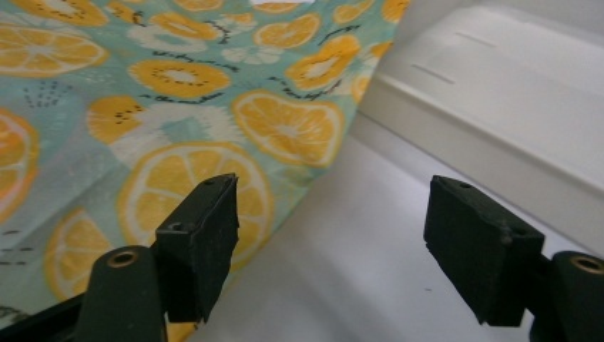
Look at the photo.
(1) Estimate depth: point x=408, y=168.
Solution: around 17.9 centimetres
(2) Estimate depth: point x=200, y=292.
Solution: around 7.0 centimetres
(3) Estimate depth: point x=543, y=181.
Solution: around 13.9 centimetres
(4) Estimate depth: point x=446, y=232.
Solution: around 8.6 centimetres
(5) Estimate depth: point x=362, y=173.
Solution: around 18.0 centimetres
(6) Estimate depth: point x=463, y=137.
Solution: around 15.7 centimetres
